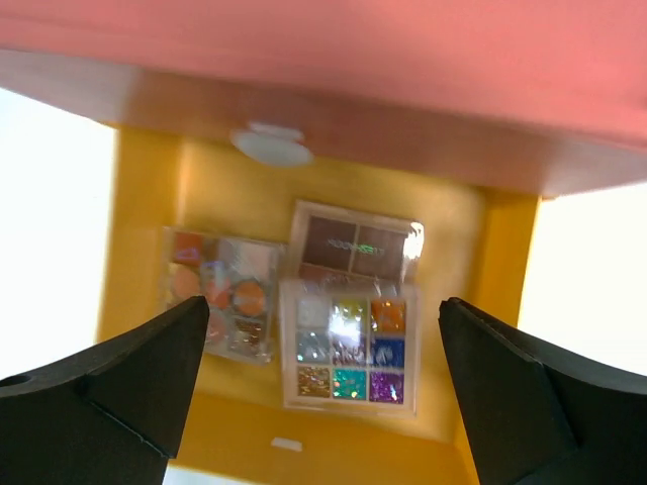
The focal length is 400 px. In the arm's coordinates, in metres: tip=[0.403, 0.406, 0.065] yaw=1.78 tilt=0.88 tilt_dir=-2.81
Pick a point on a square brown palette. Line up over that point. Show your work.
Square brown palette: at (340, 245)
Spot straight below the gripper: (341, 288)
Offset right in the image ≈ -0.001 m
Offset up in the image ≈ 0.024 m
Image right, in the arm's axes = (cos(yaw), sin(yaw)) = (cos(1.78), sin(1.78)) = (-0.208, 0.978)
Image up, in the arm's axes = (-sin(yaw), cos(yaw)) = (-0.978, -0.208)
Move = offset right × image right + offset up × image up = -0.001 × (-0.208, 0.978) + 0.024 × (-0.978, -0.208) = (-0.023, -0.006) m
New position = tip + move = (0.403, 0.406) + (-0.023, -0.006) = (0.380, 0.400) m
Distance to move = √((-0.023)² + (-0.006)²) = 0.024 m
Lined up before the move (within 0.02 m)? 0.024 ≥ 0.02, so no
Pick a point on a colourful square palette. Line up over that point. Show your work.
Colourful square palette: at (349, 343)
Spot straight below the gripper: (341, 288)
Offset right in the image ≈ 0.004 m
Offset up in the image ≈ -0.029 m
Image right, in the arm's axes = (cos(yaw), sin(yaw)) = (cos(1.78), sin(1.78)) = (-0.208, 0.978)
Image up, in the arm's axes = (-sin(yaw), cos(yaw)) = (-0.978, -0.208)
Move = offset right × image right + offset up × image up = 0.004 × (-0.208, 0.978) + (-0.029) × (-0.978, -0.208) = (0.028, 0.010) m
New position = tip + move = (0.403, 0.406) + (0.028, 0.010) = (0.431, 0.416) m
Distance to move = √(0.028² + 0.010²) = 0.030 m
Lined up before the move (within 0.02 m)? 0.030 ≥ 0.02, so no
